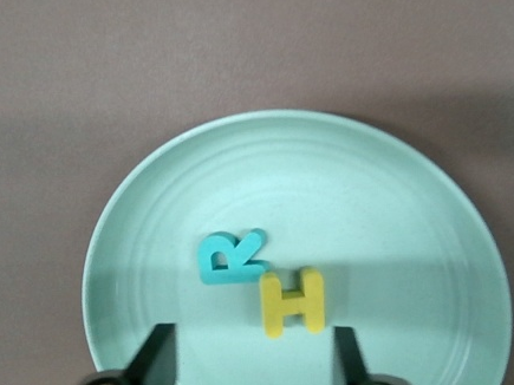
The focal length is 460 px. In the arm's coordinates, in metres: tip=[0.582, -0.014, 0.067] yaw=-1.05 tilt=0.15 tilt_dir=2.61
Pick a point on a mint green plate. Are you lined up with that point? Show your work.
Mint green plate: pixel (420, 195)
Spot straight below the gripper: (278, 296)
Error right in the image ≈ 0.065 m
Error up in the image ≈ 0.051 m
Image right, in the arm's axes = (cos(yaw), sin(yaw)) = (cos(-1.05), sin(-1.05)) = (0.498, -0.867)
Image up, in the arm's axes = (-sin(yaw), cos(yaw)) = (0.867, 0.498)
Move = error right × image right + error up × image up = 0.065 × (0.498, -0.867) + 0.051 × (0.867, 0.498) = (0.077, -0.031) m
Target = tip + move = (0.582, -0.014) + (0.077, -0.031) = (0.659, -0.045) m
Distance to move = √(0.077² + (-0.031)²) = 0.083 m
Lined up (within 0.02 m)? 0.083 ≥ 0.02, so no
